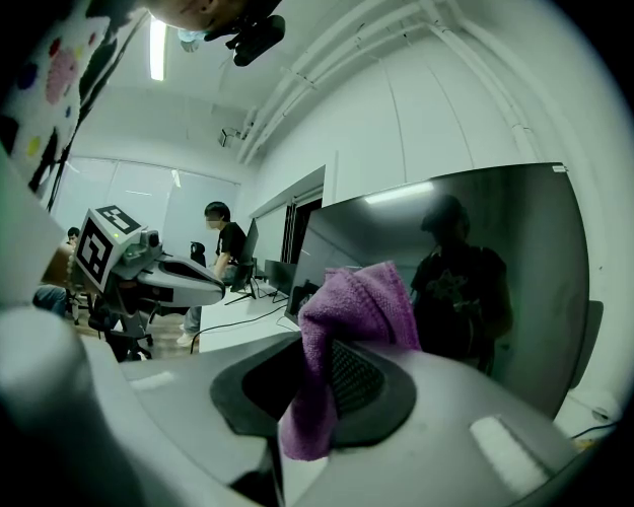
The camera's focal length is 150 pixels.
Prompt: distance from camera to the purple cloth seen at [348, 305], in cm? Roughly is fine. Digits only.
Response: 9

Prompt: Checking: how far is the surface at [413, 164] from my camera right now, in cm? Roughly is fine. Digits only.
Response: 61

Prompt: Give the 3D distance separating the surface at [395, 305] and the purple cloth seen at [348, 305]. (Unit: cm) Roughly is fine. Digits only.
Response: 3

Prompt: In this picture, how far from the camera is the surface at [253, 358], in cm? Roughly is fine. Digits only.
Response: 6

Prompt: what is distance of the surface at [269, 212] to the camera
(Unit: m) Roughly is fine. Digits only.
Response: 2.40

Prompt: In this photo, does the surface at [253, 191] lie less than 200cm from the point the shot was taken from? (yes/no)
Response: No

